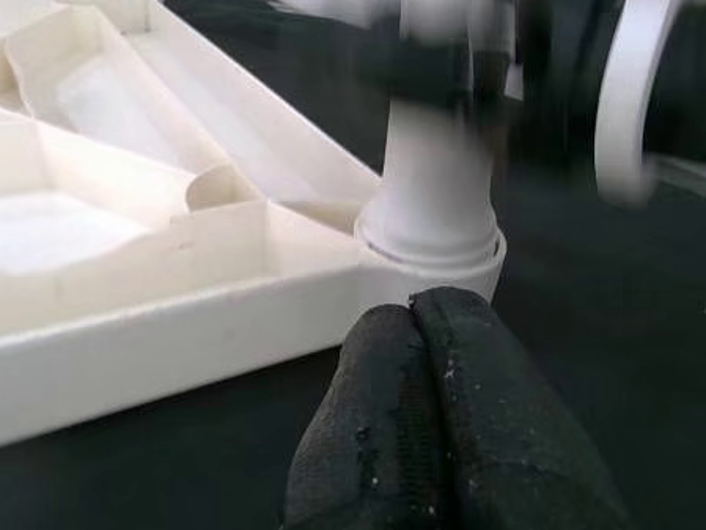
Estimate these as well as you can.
Query: Find the depth of the spot at (170,499).
a. 6 centimeters b. 10 centimeters c. 18 centimeters d. 3 centimeters
Result: c
Query: Find the depth of the spot at (365,472).
a. 11 centimeters b. 19 centimeters c. 6 centimeters d. 33 centimeters
Result: c
Query: Find the depth of the spot at (474,35).
a. 5 centimeters b. 16 centimeters c. 3 centimeters d. 9 centimeters
Result: b
Query: Find the depth of the spot at (313,180).
a. 45 centimeters b. 31 centimeters
Result: b
Query: Find the depth of the spot at (610,318).
a. 7 centimeters b. 27 centimeters c. 14 centimeters d. 55 centimeters
Result: b
Query: Find the depth of the spot at (384,364).
a. 2 centimeters b. 15 centimeters c. 4 centimeters d. 7 centimeters
Result: d
Query: Depth to the spot at (312,359), please.
a. 12 centimeters b. 44 centimeters c. 6 centimeters d. 23 centimeters
Result: d
Query: Give the 3D distance separating the spot at (610,318) and the spot at (312,359).
a. 13 centimeters b. 7 centimeters
Result: a
